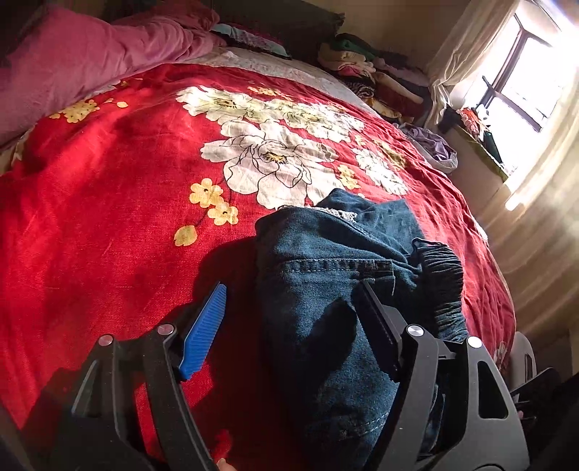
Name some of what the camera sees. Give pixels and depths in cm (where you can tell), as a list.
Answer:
- pink quilt [90,54]
- red flowered bedspread [119,203]: 13.1 cm
- bright window [521,76]

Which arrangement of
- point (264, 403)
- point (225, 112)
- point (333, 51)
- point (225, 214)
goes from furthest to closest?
1. point (333, 51)
2. point (225, 112)
3. point (225, 214)
4. point (264, 403)

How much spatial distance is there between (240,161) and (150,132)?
10.3 centimetres

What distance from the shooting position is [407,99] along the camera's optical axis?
55.44 inches

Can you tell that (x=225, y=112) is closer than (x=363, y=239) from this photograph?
No

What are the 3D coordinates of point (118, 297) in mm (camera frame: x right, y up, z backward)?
(-100, -39, -98)

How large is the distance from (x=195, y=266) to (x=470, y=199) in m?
1.83

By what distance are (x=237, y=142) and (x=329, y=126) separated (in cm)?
20.0

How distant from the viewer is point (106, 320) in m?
0.09

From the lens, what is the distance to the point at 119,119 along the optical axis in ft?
0.60

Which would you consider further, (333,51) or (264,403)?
(333,51)

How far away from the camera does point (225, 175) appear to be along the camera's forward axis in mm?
187

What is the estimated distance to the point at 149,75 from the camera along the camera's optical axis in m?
0.33

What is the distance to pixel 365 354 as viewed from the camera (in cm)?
9.7

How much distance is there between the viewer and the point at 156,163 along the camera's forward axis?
164 millimetres

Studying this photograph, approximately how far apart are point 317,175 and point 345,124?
25.8cm

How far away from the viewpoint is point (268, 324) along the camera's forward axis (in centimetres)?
10.8

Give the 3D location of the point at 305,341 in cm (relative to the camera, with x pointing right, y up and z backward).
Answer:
(0.8, -5.3, -9.9)
